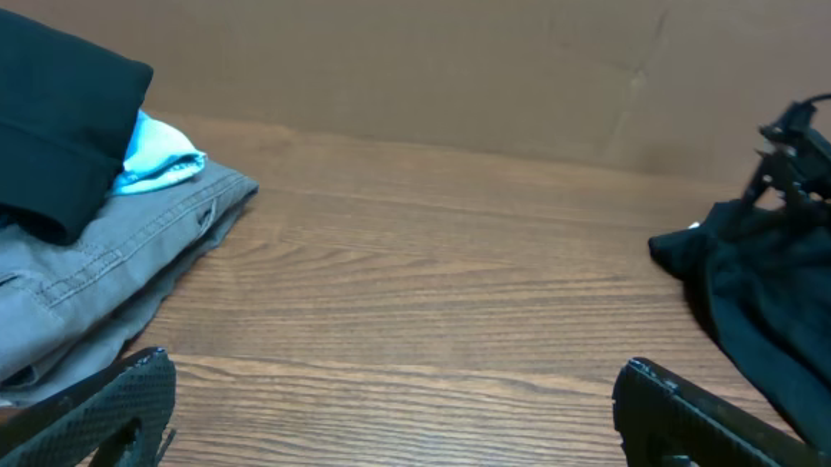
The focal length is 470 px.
To point right at the black fabric @ (42, 93), the image-frame shift for the gripper is up.
From where the picture was taken, the black fabric @ (42, 93) is about 11.1 in away.
The lateral offset of the grey garment @ (32, 292) from the gripper fingertips is 6.7 in left.
